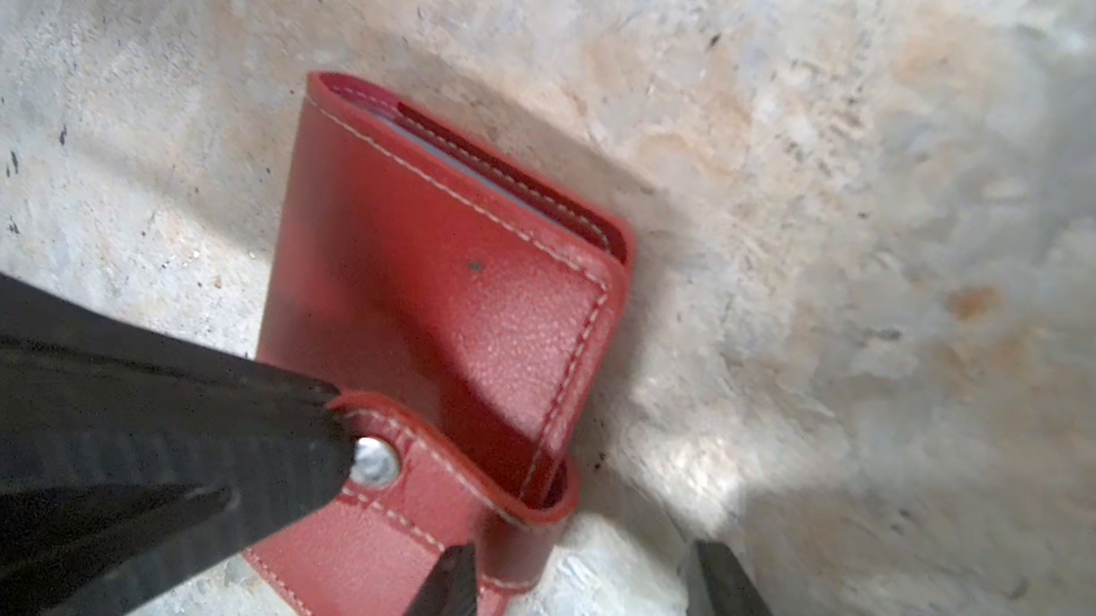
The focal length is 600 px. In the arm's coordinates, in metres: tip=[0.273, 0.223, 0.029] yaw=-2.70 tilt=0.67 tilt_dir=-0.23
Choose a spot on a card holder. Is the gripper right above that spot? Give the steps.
Card holder: pixel (458, 288)
Going straight down, the gripper lands at: (624, 531)
Gap right in the image ≈ -0.021 m
Gap up in the image ≈ 0.042 m
Image right, in the arm's axes = (cos(yaw), sin(yaw)) = (cos(-2.70), sin(-2.70)) = (-0.904, -0.427)
Image up, in the arm's axes = (-sin(yaw), cos(yaw)) = (0.427, -0.904)
Move = gap right · image right + gap up · image up = -0.021 · (-0.904, -0.427) + 0.042 · (0.427, -0.904) = (0.037, -0.029) m
Goal = tip + move = (0.273, 0.223) + (0.037, -0.029) = (0.310, 0.194) m
Length of the move = √(0.037² + (-0.029)²) = 0.047 m
Lined up (within 0.02 m)? 0.047 ≥ 0.02, so no
